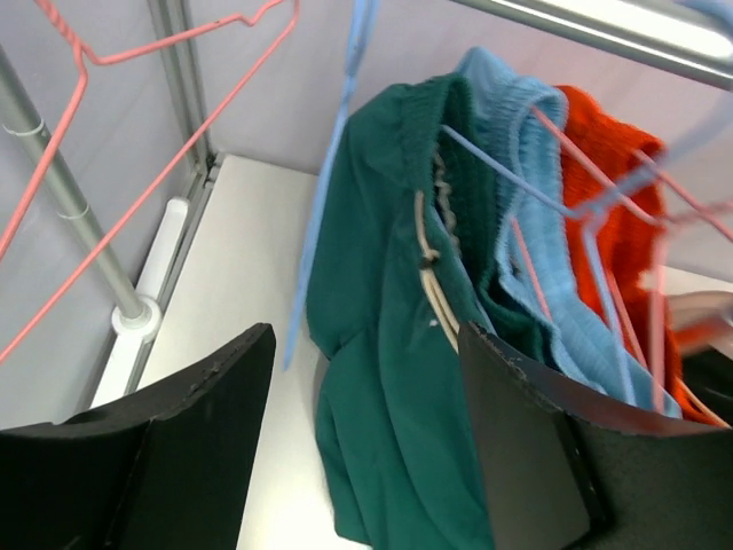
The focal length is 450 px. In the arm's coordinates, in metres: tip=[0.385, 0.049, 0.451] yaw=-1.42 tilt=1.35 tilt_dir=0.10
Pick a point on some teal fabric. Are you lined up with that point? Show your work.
Teal fabric: pixel (393, 429)
Spot straight below the gripper: (299, 451)
Gap right in the picture ≈ 0.097 m
Gap up in the picture ≈ 0.017 m
Picture right, in the arm's axes = (cos(yaw), sin(yaw)) = (cos(-1.42), sin(-1.42)) = (0.150, -0.989)
Picture up, in the arm's axes = (-sin(yaw), cos(yaw)) = (0.989, 0.150)
Move = gap right * picture right + gap up * picture up = 0.097 * (0.150, -0.989) + 0.017 * (0.989, 0.150) = (0.031, -0.093) m
Target = tip + move = (0.385, 0.049) + (0.031, -0.093) = (0.416, -0.044) m
Distance to move = sqrt(0.031^2 + (-0.093)^2) = 0.098 m
Lined up (within 0.02 m)? 0.098 >= 0.02, so no
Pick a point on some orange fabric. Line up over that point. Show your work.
Orange fabric: pixel (609, 142)
Spot straight below the gripper: (299, 451)
Gap right in the picture ≈ 0.199 m
Gap up in the picture ≈ 0.183 m
Picture right, in the arm's axes = (cos(yaw), sin(yaw)) = (cos(-1.42), sin(-1.42)) = (0.150, -0.989)
Picture up, in the arm's axes = (-sin(yaw), cos(yaw)) = (0.989, 0.150)
Move = gap right * picture right + gap up * picture up = 0.199 * (0.150, -0.989) + 0.183 * (0.989, 0.150) = (0.211, -0.169) m
Target = tip + move = (0.385, 0.049) + (0.211, -0.169) = (0.596, -0.120) m
Distance to move = sqrt(0.211^2 + (-0.169)^2) = 0.270 m
Lined up before moving (within 0.02 m)? 0.270 >= 0.02, so no
